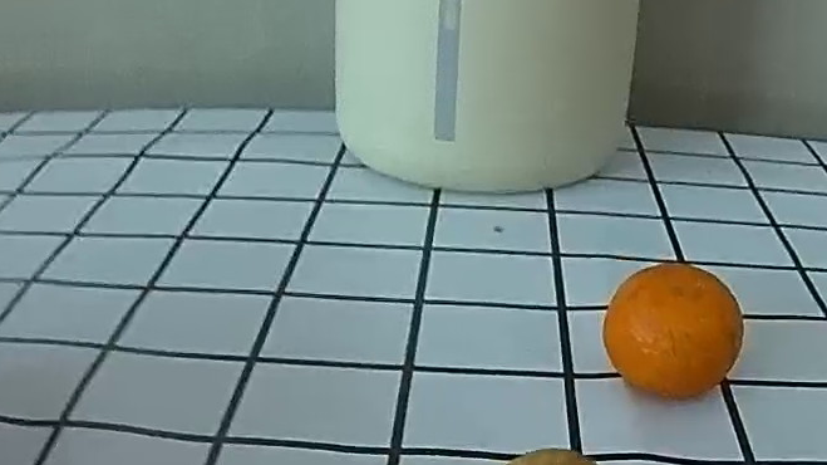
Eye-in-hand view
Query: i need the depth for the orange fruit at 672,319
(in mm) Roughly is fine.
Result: Roughly 253 mm.
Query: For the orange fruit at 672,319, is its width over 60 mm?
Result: Nope.
